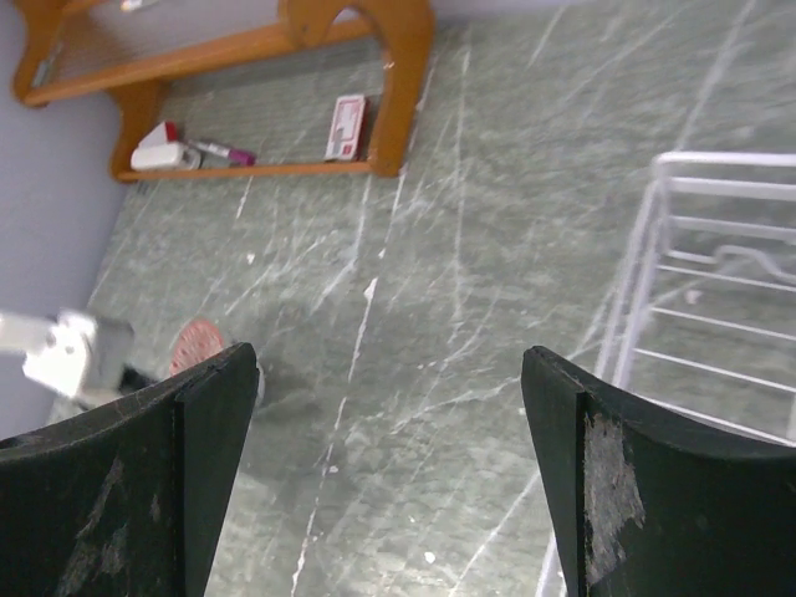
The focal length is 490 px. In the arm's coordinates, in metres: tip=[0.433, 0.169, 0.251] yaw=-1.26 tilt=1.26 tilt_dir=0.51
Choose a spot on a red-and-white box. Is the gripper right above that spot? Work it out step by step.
Red-and-white box: at (346, 131)
Spot straight below the gripper: (573, 412)
Error right in the image: about -0.190 m
Error up in the image: about 0.283 m
Image right, in the arm's axes = (cos(yaw), sin(yaw)) = (cos(-1.26), sin(-1.26)) = (0.306, -0.952)
Image up, in the arm's axes = (-sin(yaw), cos(yaw)) = (0.952, 0.306)
Move = error right * image right + error up * image up = -0.190 * (0.306, -0.952) + 0.283 * (0.952, 0.306) = (0.211, 0.267) m
Goal = tip + move = (0.433, 0.169) + (0.211, 0.267) = (0.644, 0.436) m
Length of the move = sqrt(0.211^2 + 0.267^2) = 0.340 m
Lined up (within 0.02 m)? 0.340 >= 0.02, so no
